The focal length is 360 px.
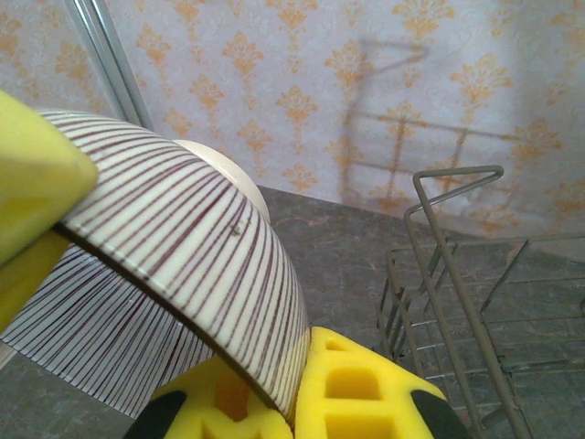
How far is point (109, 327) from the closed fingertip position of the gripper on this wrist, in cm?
7.6

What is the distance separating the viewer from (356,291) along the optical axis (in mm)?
461

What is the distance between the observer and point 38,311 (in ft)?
0.386

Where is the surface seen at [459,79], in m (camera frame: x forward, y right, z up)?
(0.383, 0.176, 0.148)

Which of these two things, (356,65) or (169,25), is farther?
(169,25)

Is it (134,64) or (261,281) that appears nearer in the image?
(261,281)

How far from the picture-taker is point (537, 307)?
43.0 cm

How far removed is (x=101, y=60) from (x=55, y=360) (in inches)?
20.54

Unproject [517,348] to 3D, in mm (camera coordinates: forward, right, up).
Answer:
(398, 249, -149)

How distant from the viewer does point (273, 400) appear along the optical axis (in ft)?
0.185

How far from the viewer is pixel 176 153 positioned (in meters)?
0.073

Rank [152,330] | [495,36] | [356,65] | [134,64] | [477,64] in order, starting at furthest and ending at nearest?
[134,64], [356,65], [477,64], [495,36], [152,330]

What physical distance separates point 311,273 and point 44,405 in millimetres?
336

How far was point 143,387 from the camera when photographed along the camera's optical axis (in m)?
0.125

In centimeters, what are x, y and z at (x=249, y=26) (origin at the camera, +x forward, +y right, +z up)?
(43.1, -5.7, 23.1)

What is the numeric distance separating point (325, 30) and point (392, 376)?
41.1 centimetres

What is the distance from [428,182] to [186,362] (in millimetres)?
432

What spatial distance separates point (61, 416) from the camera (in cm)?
37.6

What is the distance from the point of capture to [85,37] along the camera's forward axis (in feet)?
1.613

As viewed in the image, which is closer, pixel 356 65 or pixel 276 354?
pixel 276 354

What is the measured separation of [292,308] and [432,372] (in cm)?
37.9

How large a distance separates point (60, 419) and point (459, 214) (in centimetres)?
54.2

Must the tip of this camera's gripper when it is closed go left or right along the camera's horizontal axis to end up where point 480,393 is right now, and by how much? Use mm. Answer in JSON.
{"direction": "right", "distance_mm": 191}

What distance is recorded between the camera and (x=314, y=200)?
22.89 inches

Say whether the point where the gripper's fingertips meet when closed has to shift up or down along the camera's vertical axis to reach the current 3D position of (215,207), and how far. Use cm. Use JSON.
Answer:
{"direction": "up", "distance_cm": 3.7}

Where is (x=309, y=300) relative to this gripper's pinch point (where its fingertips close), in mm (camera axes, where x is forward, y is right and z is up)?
(362, 16, -72)

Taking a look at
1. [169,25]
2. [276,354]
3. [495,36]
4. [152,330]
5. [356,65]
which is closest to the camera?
[276,354]
